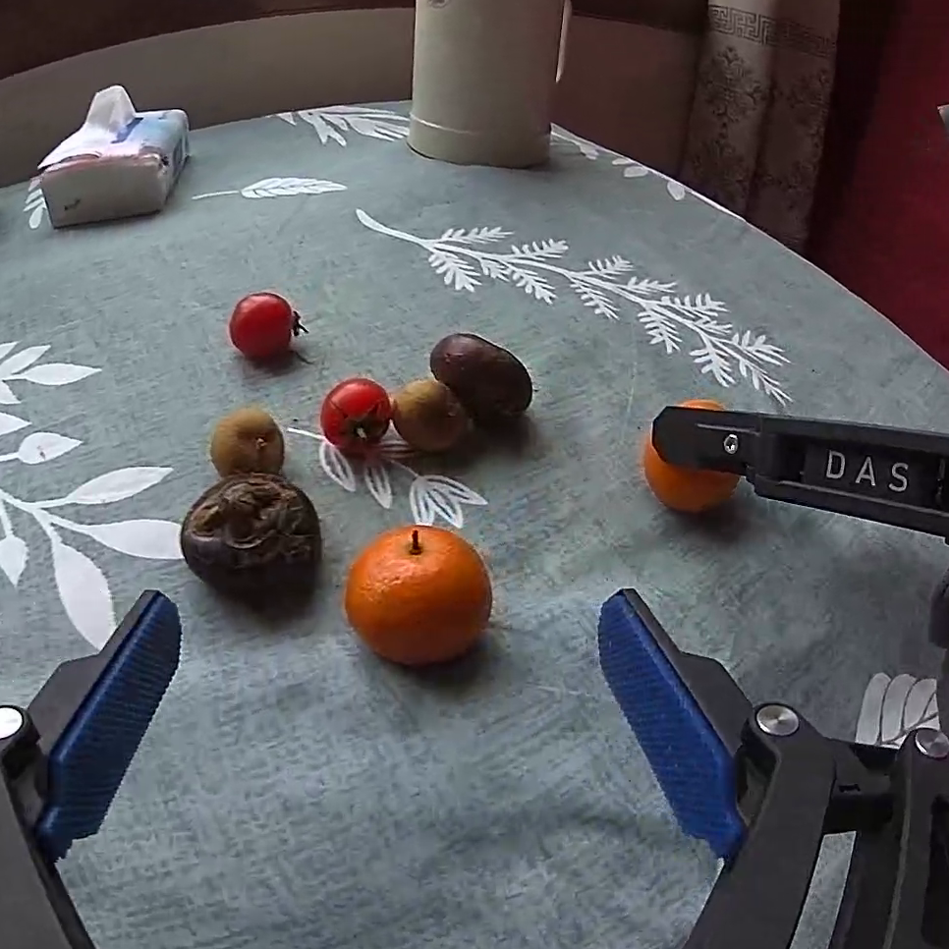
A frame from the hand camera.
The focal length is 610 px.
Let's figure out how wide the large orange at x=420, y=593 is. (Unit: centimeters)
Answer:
Just about 3.8 cm.
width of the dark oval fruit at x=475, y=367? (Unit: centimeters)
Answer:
I'd put it at 2.5 cm.
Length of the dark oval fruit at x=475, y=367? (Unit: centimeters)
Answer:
Somewhere around 3.9 cm.
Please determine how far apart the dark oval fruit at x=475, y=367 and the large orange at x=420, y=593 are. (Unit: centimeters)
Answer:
Best guess: 9.4 cm.
